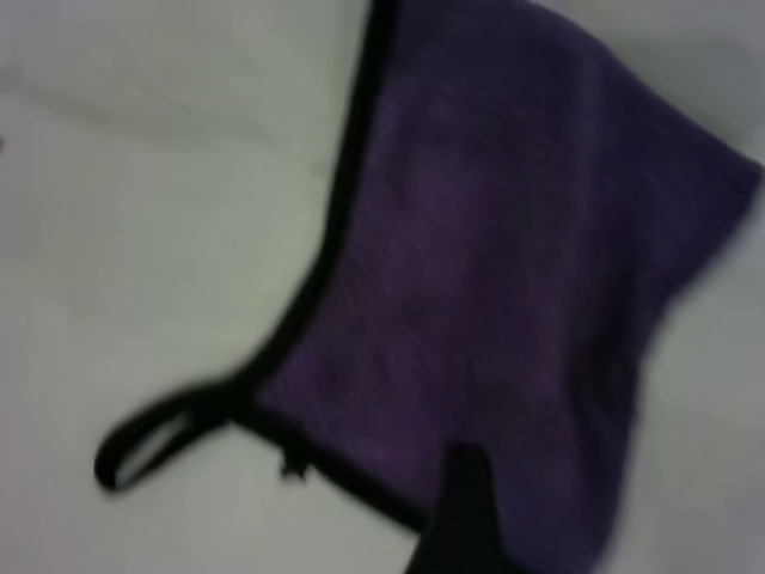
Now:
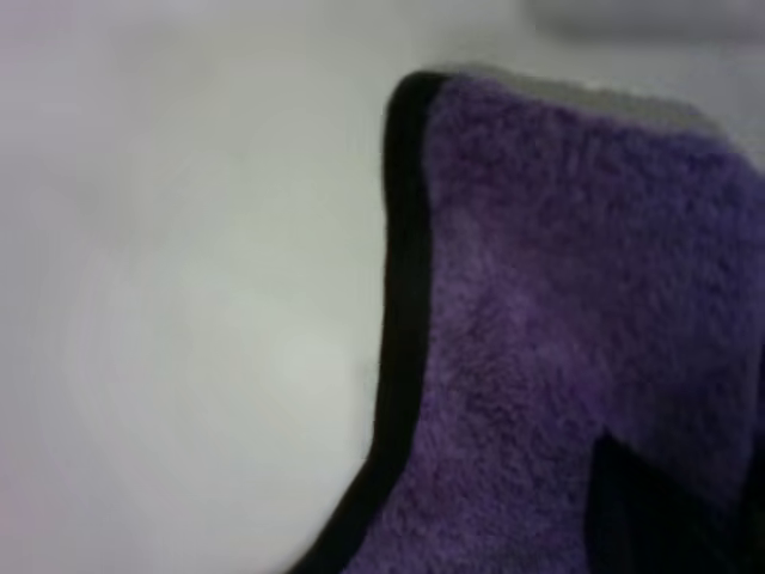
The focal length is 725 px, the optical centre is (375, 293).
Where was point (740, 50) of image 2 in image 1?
out of view
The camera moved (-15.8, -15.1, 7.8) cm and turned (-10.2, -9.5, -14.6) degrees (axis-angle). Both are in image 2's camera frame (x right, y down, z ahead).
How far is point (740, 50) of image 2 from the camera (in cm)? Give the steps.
Same point in image 1: out of view, so can't triangulate
Depth ≈ 11.0 cm
